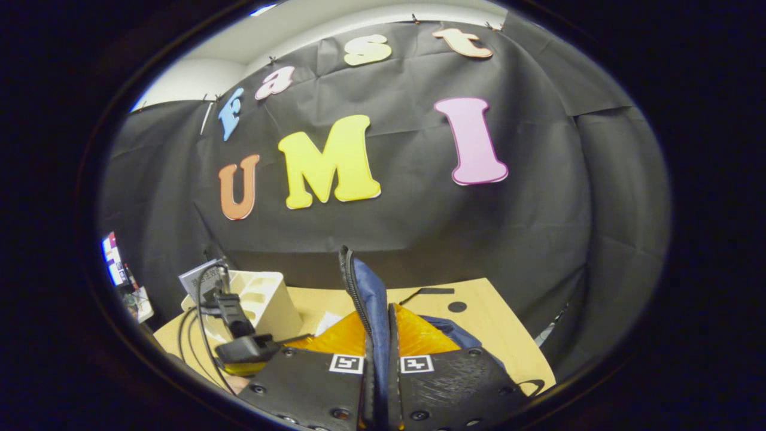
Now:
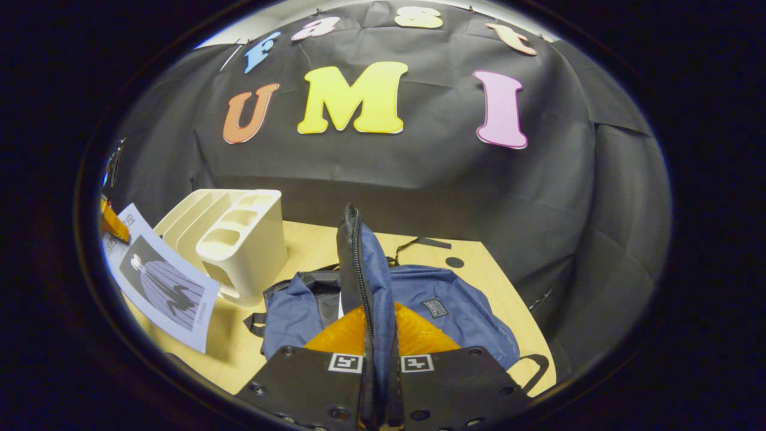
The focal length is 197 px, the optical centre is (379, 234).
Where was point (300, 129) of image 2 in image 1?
[289, 204]
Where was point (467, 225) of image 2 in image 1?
[468, 265]
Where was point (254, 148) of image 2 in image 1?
[253, 223]
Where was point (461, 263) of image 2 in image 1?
[463, 307]
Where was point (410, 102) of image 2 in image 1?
[380, 158]
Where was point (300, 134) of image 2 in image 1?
[291, 210]
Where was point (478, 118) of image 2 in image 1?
[451, 160]
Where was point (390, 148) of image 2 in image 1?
[374, 213]
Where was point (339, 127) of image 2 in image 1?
[322, 199]
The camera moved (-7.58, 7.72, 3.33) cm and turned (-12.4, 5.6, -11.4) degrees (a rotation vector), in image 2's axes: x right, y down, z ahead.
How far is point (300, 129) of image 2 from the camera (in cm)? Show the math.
Same point in image 1: (289, 204)
Lens distortion: too large to triangulate
Depth by eye ≈ 54.1 cm
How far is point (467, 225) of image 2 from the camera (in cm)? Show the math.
Same point in image 1: (468, 265)
Lens distortion: too large to triangulate
Depth by eye ≈ 59.9 cm
